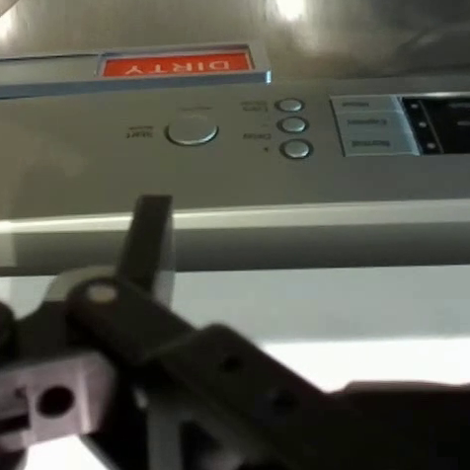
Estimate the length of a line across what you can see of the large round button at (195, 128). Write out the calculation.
True span ≈ 2.1 cm
Endpoints: (167, 128), (218, 128)
Span in the image = 218 - 167 = 51 px
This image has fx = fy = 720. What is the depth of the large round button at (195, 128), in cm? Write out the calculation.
Distance = focal length · true span / span in the image = 720 · 2.1 / 51 = 29.6 cm
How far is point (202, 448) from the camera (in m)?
0.098
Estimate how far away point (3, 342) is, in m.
0.103
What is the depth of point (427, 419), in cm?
9.0
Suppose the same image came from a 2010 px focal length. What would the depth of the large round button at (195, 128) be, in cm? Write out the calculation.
Distance = focal length · true span / span in the image = 2010 · 2.1 / 51 = 82.8 cm
